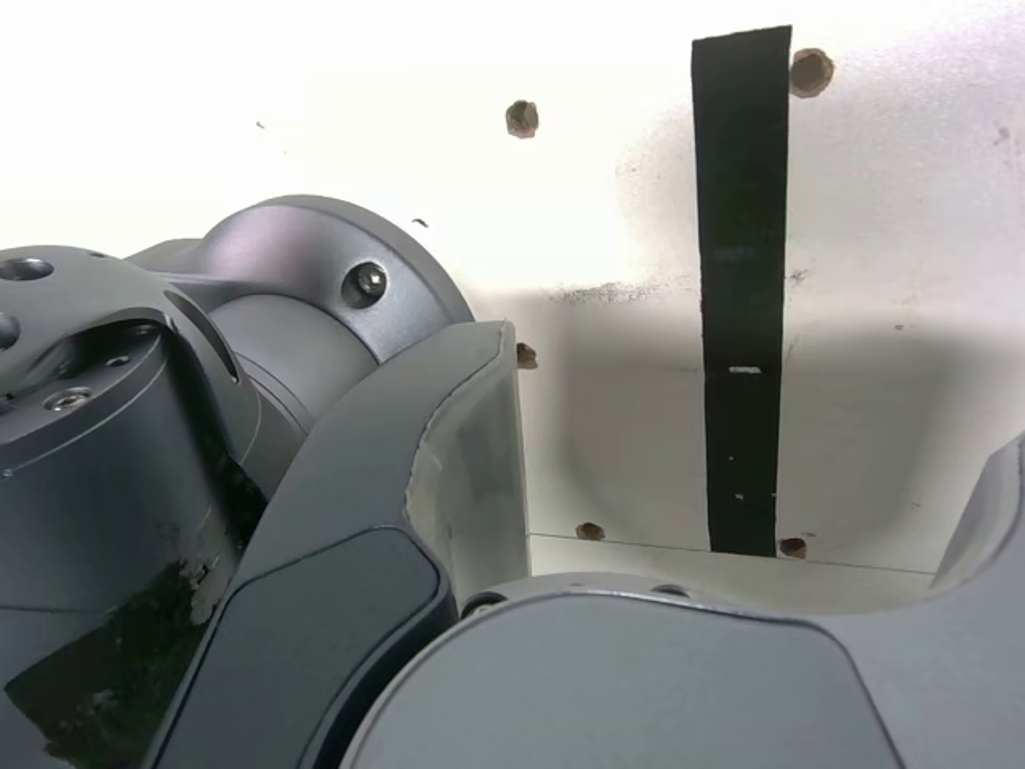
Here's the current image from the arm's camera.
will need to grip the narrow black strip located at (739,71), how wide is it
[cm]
about 1.9cm
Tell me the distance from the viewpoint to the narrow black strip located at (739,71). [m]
about 0.134m
